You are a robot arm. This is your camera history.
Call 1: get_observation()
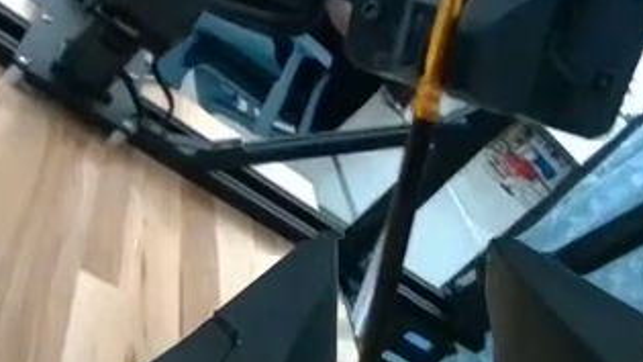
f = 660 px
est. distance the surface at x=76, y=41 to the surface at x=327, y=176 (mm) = 3209
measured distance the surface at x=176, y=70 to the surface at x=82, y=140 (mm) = 1632
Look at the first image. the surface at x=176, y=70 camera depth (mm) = 2199
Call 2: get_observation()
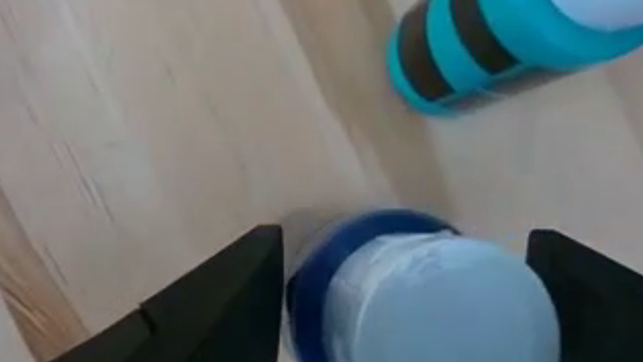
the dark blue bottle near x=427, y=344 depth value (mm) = 83
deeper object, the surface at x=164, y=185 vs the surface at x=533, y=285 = surface at x=164, y=185
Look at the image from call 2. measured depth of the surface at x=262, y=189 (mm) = 178
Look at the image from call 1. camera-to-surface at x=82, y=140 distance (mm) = 621
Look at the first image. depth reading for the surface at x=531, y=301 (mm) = 79
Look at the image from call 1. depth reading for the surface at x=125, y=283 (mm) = 521
